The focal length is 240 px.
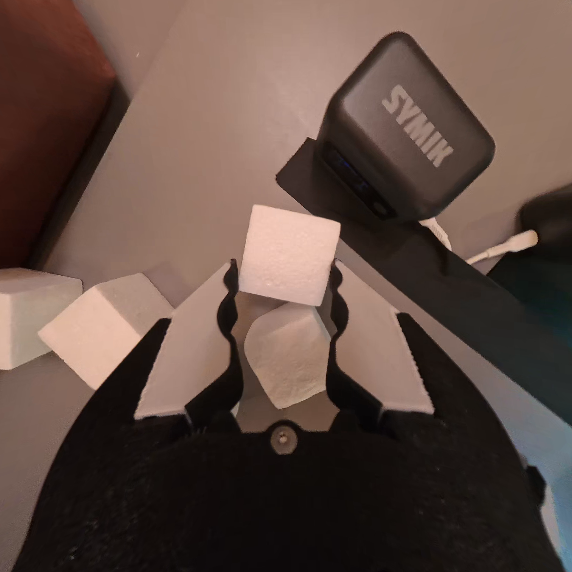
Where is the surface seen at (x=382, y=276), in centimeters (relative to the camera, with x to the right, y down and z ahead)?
(7.3, -0.7, 18.2)

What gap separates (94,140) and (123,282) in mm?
135

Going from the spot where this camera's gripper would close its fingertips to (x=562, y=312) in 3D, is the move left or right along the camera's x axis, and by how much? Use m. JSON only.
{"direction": "right", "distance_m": 0.213}

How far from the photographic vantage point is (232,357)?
0.07 meters

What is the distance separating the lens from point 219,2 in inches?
5.82

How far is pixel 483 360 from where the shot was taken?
0.639 ft

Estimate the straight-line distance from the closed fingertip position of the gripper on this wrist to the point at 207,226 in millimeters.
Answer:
69

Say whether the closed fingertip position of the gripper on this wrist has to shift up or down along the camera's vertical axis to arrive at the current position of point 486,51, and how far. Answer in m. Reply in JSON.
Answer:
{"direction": "up", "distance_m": 0.133}

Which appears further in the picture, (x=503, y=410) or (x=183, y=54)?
(x=503, y=410)

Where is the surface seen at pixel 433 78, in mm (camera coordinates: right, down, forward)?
(63, -88, 102)

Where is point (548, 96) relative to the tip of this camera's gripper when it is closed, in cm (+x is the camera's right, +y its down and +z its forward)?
(17.0, -10.8, 0.2)

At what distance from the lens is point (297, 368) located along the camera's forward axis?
14.4 cm

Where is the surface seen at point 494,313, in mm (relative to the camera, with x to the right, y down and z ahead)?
(162, 21, 186)

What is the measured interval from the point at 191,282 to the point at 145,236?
1.85 inches

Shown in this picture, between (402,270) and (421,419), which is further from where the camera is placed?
(402,270)

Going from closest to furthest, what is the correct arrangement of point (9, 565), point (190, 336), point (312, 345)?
point (190, 336), point (312, 345), point (9, 565)

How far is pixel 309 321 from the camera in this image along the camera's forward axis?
0.14 meters

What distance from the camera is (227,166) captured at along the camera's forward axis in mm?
168

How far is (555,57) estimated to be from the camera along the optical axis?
150mm

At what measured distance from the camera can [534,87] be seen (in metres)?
0.15

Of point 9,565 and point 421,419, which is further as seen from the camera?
point 9,565

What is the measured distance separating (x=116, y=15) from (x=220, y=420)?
0.955 ft

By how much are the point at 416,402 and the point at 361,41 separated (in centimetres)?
20.4

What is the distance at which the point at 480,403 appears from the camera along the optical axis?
0.207ft

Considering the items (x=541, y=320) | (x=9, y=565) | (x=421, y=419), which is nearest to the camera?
(x=421, y=419)

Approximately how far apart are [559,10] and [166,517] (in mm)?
296

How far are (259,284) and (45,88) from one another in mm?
171
